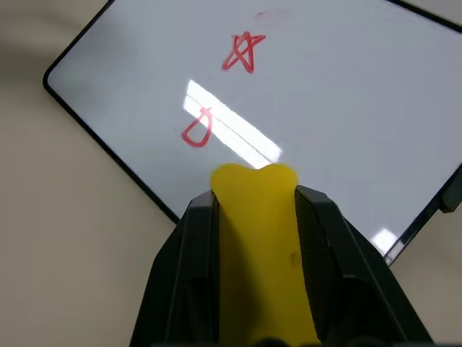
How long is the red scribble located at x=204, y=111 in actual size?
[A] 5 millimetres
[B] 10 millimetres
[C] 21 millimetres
C

